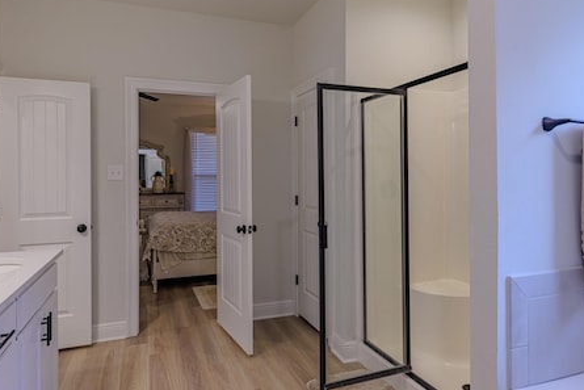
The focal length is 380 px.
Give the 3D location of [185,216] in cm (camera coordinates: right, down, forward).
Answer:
(-137, 26, 487)

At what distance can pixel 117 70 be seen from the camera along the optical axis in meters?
3.08

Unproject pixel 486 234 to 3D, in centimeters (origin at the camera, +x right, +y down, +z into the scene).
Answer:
(66, 13, 135)

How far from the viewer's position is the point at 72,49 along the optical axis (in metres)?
2.95

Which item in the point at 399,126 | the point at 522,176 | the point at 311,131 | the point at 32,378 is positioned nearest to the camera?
the point at 522,176

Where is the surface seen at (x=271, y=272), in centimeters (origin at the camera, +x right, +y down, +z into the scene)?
(-21, 72, 363)

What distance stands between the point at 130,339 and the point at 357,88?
2602 millimetres

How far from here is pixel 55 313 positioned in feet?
6.41

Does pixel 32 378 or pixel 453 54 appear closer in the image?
pixel 32 378

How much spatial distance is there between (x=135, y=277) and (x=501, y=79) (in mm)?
2911

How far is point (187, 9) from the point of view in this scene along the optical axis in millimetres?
3211

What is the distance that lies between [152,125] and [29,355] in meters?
5.86

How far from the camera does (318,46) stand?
3.14m

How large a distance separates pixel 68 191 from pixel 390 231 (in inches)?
94.9

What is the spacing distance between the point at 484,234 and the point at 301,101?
2421mm

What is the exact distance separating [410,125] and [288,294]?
198 centimetres

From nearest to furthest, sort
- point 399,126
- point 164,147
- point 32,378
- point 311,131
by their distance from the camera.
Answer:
point 32,378 → point 399,126 → point 311,131 → point 164,147

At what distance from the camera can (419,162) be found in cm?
268

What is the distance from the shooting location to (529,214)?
1.35 metres

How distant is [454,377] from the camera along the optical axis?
2404 mm

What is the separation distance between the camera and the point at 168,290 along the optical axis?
14.5 feet

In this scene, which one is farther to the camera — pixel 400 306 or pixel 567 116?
pixel 400 306

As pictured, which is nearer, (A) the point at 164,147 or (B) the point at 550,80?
(B) the point at 550,80
